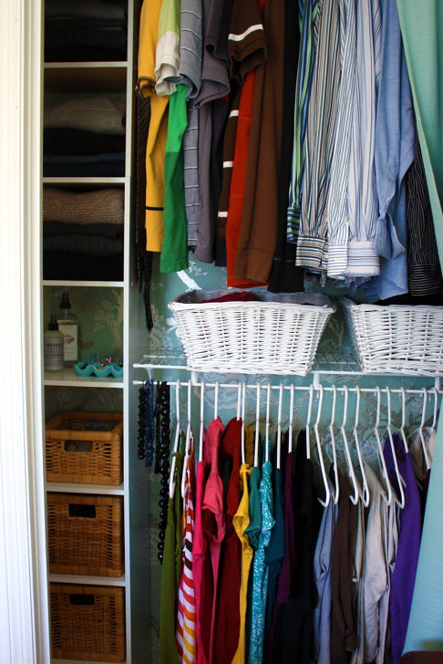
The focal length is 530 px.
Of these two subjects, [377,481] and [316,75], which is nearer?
[316,75]

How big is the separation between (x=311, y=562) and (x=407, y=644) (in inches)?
17.0

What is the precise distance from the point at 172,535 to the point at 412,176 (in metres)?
1.31

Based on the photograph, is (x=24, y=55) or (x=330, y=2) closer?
(x=24, y=55)

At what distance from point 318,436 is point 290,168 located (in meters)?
0.89

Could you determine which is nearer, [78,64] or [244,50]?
[244,50]

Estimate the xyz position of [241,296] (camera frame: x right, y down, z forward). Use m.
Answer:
(0.06, -0.11, 1.64)

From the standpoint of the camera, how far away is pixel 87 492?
5.81ft

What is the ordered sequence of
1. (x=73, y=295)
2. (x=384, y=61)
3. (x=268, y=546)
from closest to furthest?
(x=384, y=61) < (x=268, y=546) < (x=73, y=295)

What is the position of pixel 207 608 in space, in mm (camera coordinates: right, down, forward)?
(-45, 888, 1672)

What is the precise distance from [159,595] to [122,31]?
2.05 metres

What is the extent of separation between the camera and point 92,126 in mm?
1731

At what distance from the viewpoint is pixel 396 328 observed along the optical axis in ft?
5.02

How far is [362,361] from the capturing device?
158 centimetres

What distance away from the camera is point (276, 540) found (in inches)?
63.4

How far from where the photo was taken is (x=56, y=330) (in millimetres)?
1883

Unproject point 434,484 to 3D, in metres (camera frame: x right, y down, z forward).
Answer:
(0.51, 0.37, 1.24)

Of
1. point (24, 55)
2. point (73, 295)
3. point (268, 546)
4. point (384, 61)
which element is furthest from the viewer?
point (73, 295)

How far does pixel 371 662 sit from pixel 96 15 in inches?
89.8

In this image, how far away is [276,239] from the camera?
1401mm

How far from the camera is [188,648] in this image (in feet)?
5.44

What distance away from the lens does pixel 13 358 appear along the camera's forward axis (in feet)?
3.80

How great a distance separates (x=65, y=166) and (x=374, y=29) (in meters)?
1.00
